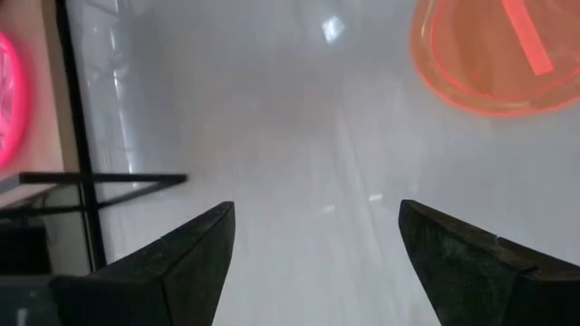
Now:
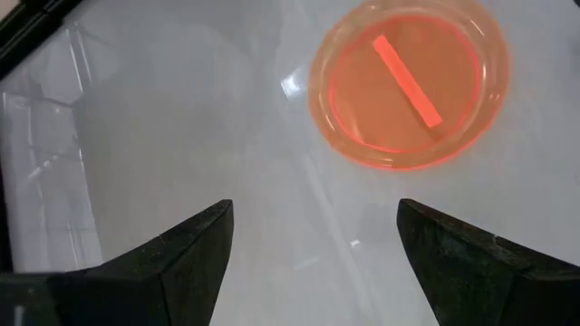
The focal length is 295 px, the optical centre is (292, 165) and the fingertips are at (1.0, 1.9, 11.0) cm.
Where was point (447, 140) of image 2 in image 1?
[553, 90]
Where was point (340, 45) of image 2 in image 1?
out of view
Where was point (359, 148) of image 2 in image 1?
[454, 88]
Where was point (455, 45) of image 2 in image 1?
out of view
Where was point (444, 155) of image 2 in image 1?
[548, 105]
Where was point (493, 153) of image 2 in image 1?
out of view
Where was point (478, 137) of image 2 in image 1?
out of view
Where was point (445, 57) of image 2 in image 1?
out of view
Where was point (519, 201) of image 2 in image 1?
out of view
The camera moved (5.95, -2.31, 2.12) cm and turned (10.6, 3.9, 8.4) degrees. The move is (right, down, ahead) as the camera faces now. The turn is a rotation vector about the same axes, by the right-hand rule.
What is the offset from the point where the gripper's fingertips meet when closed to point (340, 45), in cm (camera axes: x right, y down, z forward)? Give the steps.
Match in image 1: out of view, so can't triangulate
Estimated depth ≈ 27.4 cm
Right of the camera = (x - centre x) × depth / focal length = (340 - 292) × 27.4 / 295 = 4.5 cm
Down from the camera = (y - centre y) × depth / focal length = (45 - 165) × 27.4 / 295 = -11.1 cm
From the fingertips = (right, down, depth) - fingertips = (4.5, -11.1, 27.4) - (1.0, 1.9, 11.0) = (3.5, -13.0, 16.4) cm
Would the fingertips close on that exact spot? no
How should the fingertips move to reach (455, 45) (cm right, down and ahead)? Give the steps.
Match in image 1: out of view, so can't triangulate
Estimated depth ≈ 23.5 cm
Right of the camera ≈ 13.2 cm
Down from the camera ≈ -9.7 cm
From the fingertips = (right, down, depth) - fingertips = (13.2, -9.7, 23.5) - (1.0, 1.9, 11.0) = (12.2, -11.6, 12.5) cm
Would the fingertips close on that exact spot? no
